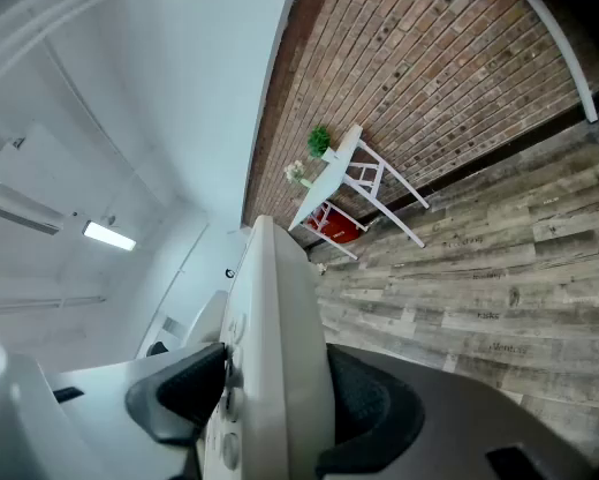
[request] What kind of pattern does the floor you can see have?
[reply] grey-brown wood-look planks
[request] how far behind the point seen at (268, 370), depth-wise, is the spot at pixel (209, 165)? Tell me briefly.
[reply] Close to 1.90 meters.
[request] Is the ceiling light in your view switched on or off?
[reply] switched on
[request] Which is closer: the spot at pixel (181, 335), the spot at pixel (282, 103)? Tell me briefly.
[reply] The spot at pixel (282, 103) is in front.
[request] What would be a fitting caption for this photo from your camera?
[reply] A tilted view of a gripper at a white appliance with knobs, with a small white table by a brick wall behind it.
